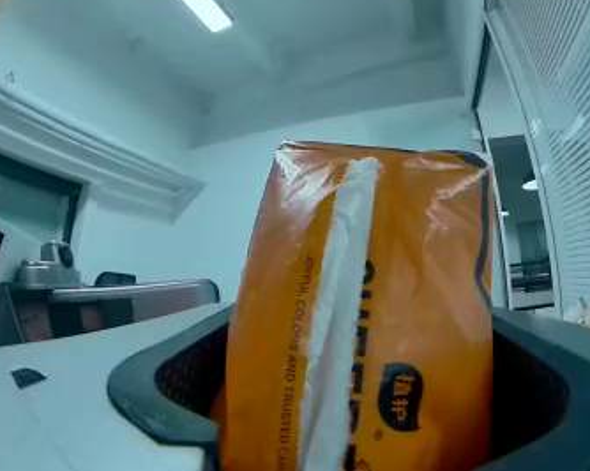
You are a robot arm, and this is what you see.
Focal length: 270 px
1. What is the direct line distance between the point at (235, 184) and the point at (110, 187), in m? Tell me briefly.
I get 1.26 m.
2. depth from camera for the point at (264, 59)
Measure in m. Tell me briefly.
2.34 m.
3. distance from camera to the point at (359, 83), in m? Tell me briefly.
Around 2.21 m.
4. What's the distance to the point at (235, 184) from the camera position, in m? Tell me briefly.
The point at (235, 184) sits about 2.73 m away.
5. If I drew a straight line from the point at (368, 34) to the point at (142, 182), how long would it be, in m? Tell me briefly.
About 2.83 m apart.
6. Compute the norm of the vector from the point at (264, 59) to the point at (359, 83). Measure in m. Tell me briefly.
It comes to 1.01 m.
7. Tell me the distance from the camera to the point at (142, 182). Measure in m. Tell me briefly.
Looks like 2.68 m.
